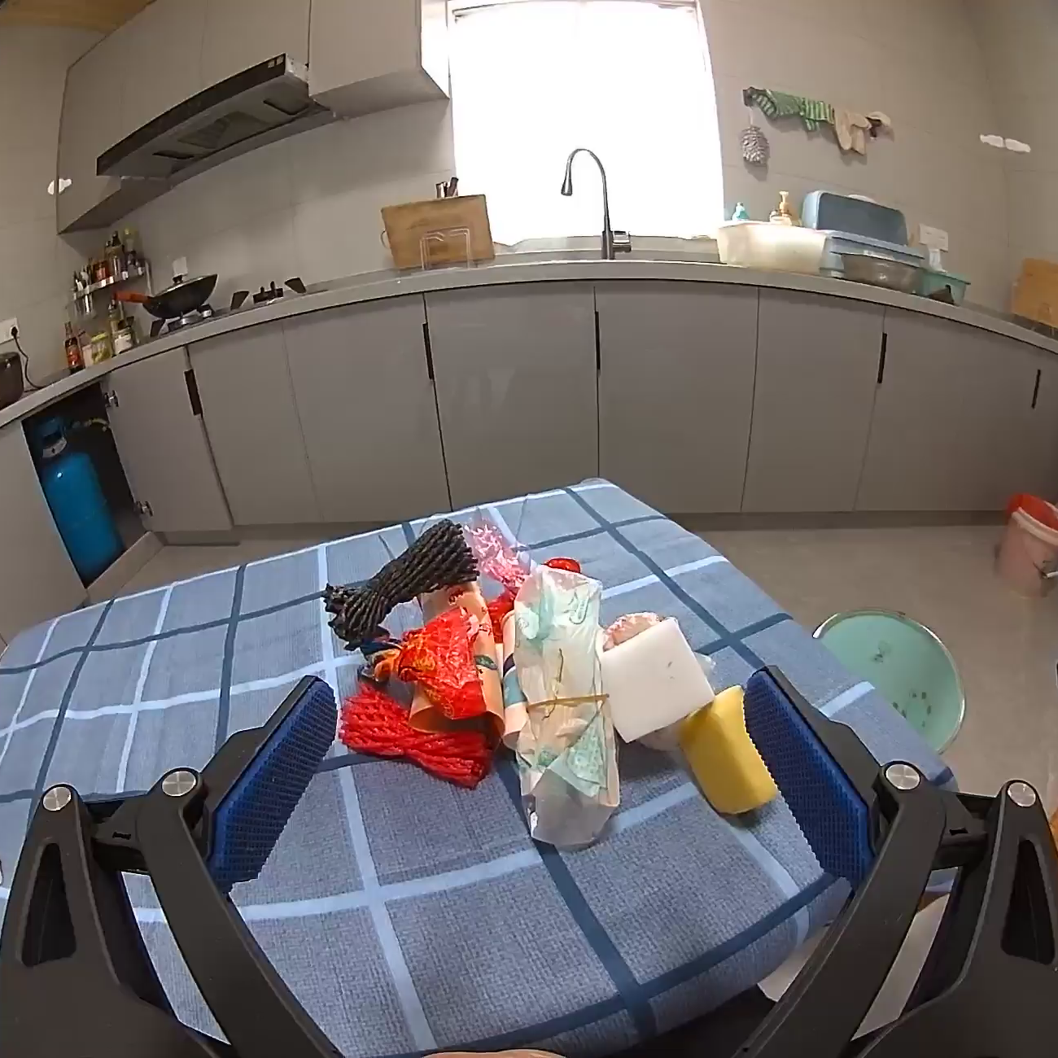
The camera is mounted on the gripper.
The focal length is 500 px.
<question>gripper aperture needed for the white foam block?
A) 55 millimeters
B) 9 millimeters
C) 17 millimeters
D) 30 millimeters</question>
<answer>A</answer>
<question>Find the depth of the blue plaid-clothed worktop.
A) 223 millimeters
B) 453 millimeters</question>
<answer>A</answer>
